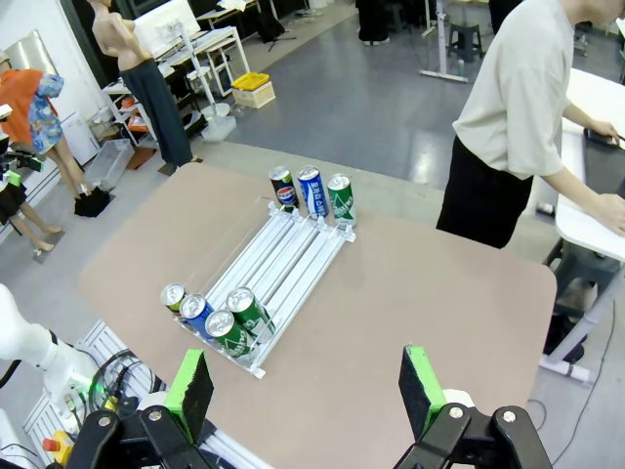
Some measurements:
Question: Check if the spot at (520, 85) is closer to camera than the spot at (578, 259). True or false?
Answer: true

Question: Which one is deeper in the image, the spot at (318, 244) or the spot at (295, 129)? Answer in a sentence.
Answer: Of the spot at (295, 129) and the spot at (318, 244), the more distant from the viewpoint is the spot at (295, 129).

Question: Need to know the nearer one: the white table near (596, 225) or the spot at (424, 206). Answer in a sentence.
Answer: When the white table near (596, 225) and the spot at (424, 206) are compared by distance to the camera, the closer is the white table near (596, 225).

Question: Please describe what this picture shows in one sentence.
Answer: A robotic gripper faces a tan table holding a slotted rack with drink cans at both ends, while a person works at a white table to the right and mannequins stand in the background.

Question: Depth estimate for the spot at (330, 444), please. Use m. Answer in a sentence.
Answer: By my estimate, the spot at (330, 444) is 0.53 m from the camera.

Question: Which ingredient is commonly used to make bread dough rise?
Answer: Yeast

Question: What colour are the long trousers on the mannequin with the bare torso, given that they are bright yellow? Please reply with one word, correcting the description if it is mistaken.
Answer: Dark

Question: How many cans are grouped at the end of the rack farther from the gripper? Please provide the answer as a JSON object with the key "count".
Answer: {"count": 3}

